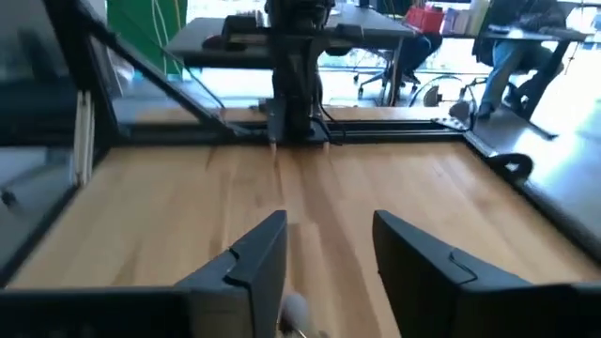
Operator: Pixel (350, 72) farther than pixel (526, 145) by?
Robot: Seen from the camera, pixel (350, 72) lies further off than pixel (526, 145) by about 0.69 meters.
